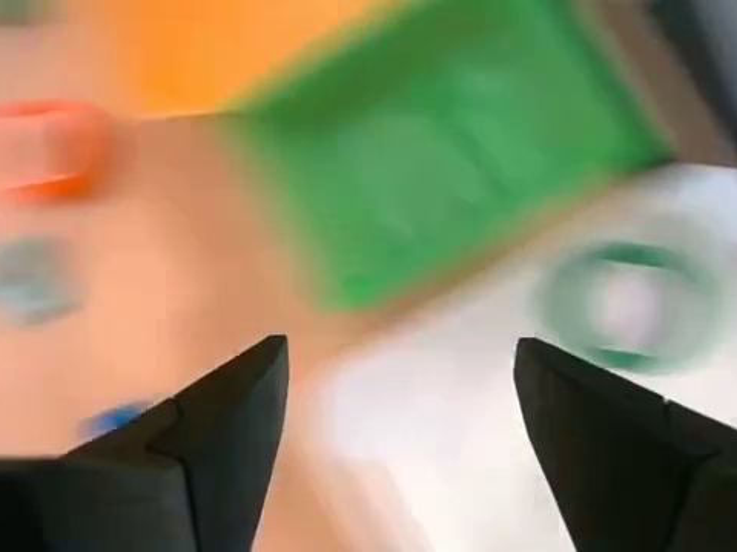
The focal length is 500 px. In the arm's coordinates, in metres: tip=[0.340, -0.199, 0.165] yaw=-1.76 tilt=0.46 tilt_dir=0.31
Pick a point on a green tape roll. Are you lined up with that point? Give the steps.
Green tape roll: at (627, 307)
Spot straight below the gripper: (450, 319)
Error right in the image ≈ 0.089 m
Error up in the image ≈ 0.007 m
Image right, in the arm's axes = (cos(yaw), sin(yaw)) = (cos(-1.76), sin(-1.76)) = (-0.188, -0.982)
Image up, in the arm's axes = (-sin(yaw), cos(yaw)) = (0.982, -0.188)
Move = error right * image right + error up * image up = 0.089 * (-0.188, -0.982) + 0.007 * (0.982, -0.188) = (-0.010, -0.089) m
New position = tip + move = (0.340, -0.199) + (-0.010, -0.089) = (0.330, -0.288) m
Length of the move = sqrt((-0.010)^2 + (-0.089)^2) = 0.090 m
Lined up (within 0.02 m)? 0.090 >= 0.02, so no
